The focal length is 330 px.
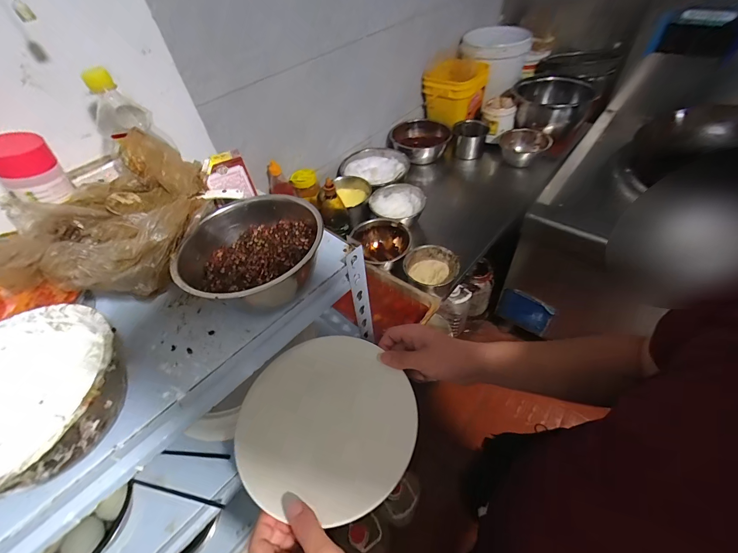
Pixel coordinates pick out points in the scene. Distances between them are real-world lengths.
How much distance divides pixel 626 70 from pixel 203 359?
1.773m

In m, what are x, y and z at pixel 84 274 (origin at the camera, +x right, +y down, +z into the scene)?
(-0.297, -0.002, 0.342)

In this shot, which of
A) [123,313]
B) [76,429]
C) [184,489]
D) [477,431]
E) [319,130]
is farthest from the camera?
[319,130]

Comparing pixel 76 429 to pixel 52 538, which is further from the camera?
pixel 52 538

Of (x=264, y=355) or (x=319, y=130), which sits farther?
(x=319, y=130)

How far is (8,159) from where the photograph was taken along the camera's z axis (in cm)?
40.0

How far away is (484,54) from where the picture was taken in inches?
48.16

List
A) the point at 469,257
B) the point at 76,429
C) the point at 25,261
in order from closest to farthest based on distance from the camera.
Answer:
the point at 76,429, the point at 25,261, the point at 469,257

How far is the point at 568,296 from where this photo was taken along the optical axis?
1237 millimetres

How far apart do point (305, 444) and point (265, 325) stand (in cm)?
15.6

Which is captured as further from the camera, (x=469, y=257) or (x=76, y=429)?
(x=469, y=257)

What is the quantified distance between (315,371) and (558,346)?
1.053 ft

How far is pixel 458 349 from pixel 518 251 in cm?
88.8

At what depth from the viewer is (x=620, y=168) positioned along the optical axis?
1.159 m

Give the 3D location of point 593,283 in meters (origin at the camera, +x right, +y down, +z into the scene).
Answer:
(0.798, 0.024, 1.163)

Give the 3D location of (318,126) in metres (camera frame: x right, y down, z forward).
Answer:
(-0.236, -0.704, 1.531)

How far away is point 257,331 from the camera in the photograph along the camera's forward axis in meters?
0.386

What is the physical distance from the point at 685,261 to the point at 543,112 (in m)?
0.664

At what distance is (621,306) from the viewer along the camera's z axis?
1.195m

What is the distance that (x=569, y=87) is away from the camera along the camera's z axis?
127.1cm

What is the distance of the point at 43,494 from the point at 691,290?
158.6 cm

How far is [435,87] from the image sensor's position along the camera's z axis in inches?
50.10

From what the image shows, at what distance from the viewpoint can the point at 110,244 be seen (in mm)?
360
